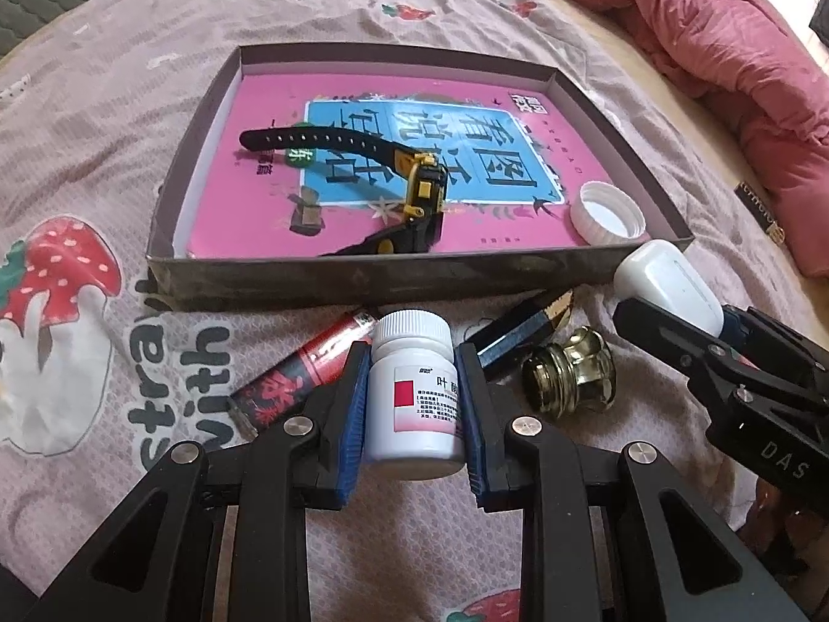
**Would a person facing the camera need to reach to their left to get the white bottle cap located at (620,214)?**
Yes.

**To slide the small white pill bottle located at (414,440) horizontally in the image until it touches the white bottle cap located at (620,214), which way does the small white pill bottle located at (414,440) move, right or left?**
Right.

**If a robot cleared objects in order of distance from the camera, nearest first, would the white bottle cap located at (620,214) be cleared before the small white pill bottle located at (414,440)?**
No.

